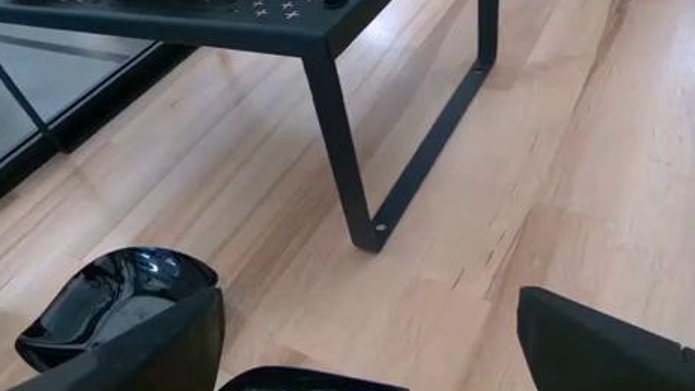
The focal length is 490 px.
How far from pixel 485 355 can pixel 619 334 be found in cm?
15.9

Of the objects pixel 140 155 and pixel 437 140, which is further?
pixel 140 155

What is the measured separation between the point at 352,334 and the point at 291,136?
0.603 feet

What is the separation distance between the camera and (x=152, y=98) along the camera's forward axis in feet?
1.526

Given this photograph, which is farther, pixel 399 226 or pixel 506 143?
pixel 506 143

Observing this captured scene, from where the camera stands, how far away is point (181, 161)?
0.384m

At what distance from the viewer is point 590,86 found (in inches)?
14.09

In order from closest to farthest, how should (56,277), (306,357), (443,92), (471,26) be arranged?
(306,357)
(56,277)
(443,92)
(471,26)

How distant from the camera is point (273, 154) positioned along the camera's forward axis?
0.368 meters

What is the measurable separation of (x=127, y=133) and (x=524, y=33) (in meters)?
0.355

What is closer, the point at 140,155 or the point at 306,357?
the point at 306,357

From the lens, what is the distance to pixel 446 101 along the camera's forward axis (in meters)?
0.376

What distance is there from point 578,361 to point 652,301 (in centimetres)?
18.4

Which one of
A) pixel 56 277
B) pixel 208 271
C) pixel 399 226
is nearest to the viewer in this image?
pixel 208 271

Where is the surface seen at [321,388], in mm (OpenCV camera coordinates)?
(-12, 86, 212)

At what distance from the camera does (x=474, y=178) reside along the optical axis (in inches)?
12.34

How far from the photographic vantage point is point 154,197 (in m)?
0.357

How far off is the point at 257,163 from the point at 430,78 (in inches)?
6.12

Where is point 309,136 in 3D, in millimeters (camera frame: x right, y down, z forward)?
(-30, -45, 377)

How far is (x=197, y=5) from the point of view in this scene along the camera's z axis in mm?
227

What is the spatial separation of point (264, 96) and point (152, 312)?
22.9 cm

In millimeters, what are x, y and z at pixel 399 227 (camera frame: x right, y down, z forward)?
(31, 20, 294)

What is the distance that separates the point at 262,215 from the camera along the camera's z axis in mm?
323
